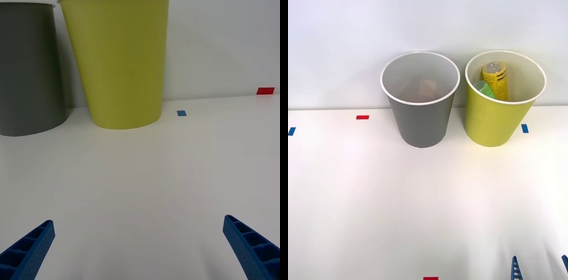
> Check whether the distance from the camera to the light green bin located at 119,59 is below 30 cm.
no
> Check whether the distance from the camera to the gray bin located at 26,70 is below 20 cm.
no
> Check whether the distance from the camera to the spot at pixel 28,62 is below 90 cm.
yes
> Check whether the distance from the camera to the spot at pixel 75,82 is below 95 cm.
yes
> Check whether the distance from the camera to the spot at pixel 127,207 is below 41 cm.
yes
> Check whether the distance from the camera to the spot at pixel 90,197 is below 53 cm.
yes
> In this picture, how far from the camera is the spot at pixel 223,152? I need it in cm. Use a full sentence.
The z-distance from the camera to the spot at pixel 223,152 is 35.8 cm.
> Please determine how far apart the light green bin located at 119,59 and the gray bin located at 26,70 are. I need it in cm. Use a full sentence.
The real-world distance between the light green bin located at 119,59 and the gray bin located at 26,70 is approximately 17.7 cm.
